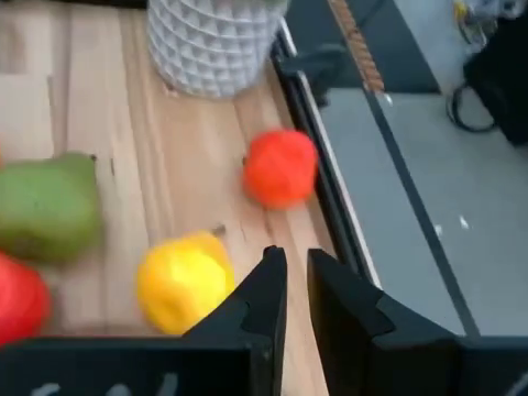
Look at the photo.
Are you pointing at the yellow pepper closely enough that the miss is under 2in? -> no
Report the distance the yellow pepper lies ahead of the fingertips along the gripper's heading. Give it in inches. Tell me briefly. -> The yellow pepper lies ahead of the gripper tips, along the gripper axis, by 4.7in.
